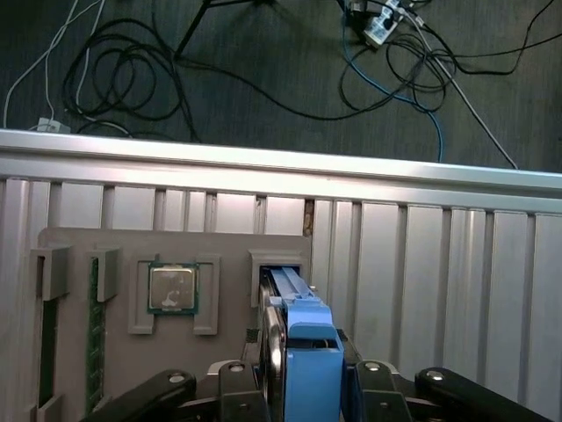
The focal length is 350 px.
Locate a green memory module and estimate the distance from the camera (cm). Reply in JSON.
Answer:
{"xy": [93, 352], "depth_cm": 24.3}

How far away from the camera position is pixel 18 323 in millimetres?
262

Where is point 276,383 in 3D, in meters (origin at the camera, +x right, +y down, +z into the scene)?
(-0.002, 0.061, 0.125)

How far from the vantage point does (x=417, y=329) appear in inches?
11.53

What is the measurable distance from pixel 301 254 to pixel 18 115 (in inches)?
47.14

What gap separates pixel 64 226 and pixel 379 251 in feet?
0.83

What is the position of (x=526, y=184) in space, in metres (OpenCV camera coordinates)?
(0.215, -0.027, 0.301)

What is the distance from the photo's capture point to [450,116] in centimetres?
116.6

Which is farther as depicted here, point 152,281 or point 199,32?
point 199,32

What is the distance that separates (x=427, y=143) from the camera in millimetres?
1159

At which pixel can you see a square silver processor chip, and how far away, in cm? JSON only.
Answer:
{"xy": [171, 288], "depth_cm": 25.6}

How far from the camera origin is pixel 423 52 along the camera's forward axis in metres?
1.16

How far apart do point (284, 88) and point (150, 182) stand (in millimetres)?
932

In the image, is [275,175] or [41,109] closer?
[275,175]

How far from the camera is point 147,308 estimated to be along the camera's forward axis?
0.841 ft

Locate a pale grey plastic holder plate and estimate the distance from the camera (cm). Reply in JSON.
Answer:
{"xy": [133, 247], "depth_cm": 26.3}

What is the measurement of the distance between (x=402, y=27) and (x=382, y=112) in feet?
0.97

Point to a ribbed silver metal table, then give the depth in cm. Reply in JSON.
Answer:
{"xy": [439, 291], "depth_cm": 29.6}

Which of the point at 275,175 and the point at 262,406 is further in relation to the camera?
the point at 275,175

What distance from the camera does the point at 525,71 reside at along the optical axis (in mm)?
1192

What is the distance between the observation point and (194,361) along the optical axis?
0.27m
